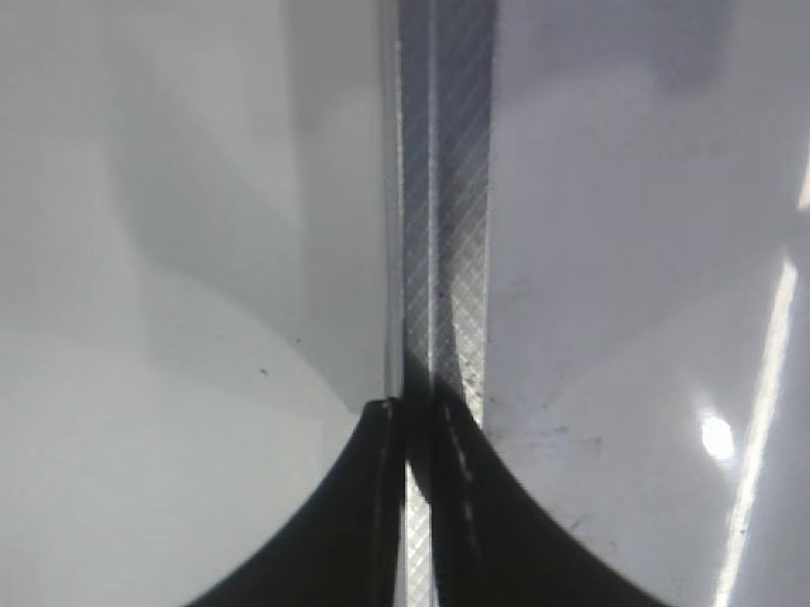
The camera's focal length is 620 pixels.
To point right at the grey frame strip seen at (443, 190), I need to shift 4 mm to the right and 52 mm up.
The camera sees the grey frame strip seen at (443, 190) at a depth of 108 mm.
